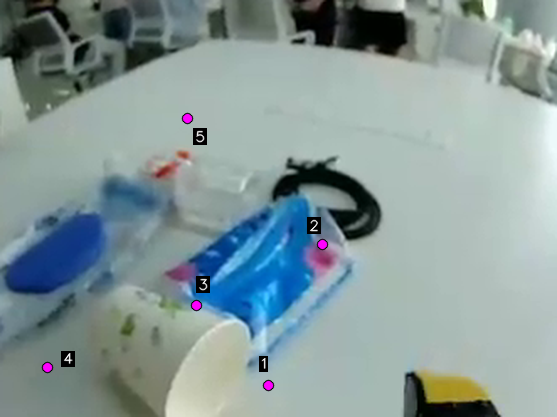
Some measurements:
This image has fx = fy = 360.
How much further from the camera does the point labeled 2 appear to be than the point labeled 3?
About 3.2 inches.

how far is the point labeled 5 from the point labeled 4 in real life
About 17.0 inches.

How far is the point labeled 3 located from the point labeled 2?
About 4.8 inches.

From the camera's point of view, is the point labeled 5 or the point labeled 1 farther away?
The point labeled 5.

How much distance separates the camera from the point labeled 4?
About 7.5 inches.

